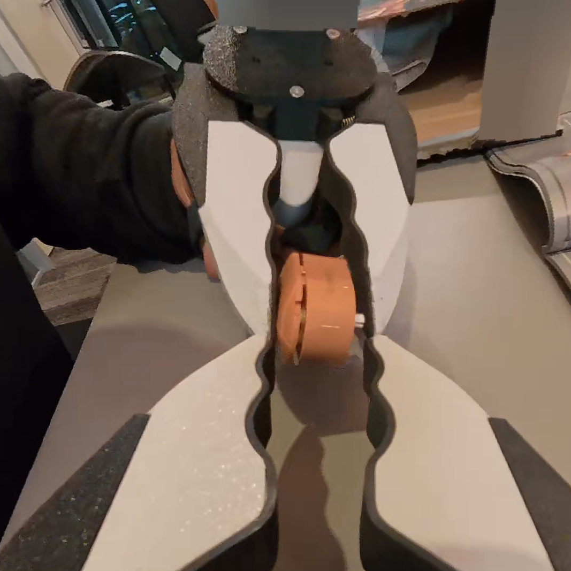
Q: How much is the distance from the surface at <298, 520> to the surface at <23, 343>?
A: 0.203 m
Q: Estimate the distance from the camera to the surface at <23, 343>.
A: 0.272 m
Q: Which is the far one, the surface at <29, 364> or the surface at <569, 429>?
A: the surface at <29, 364>
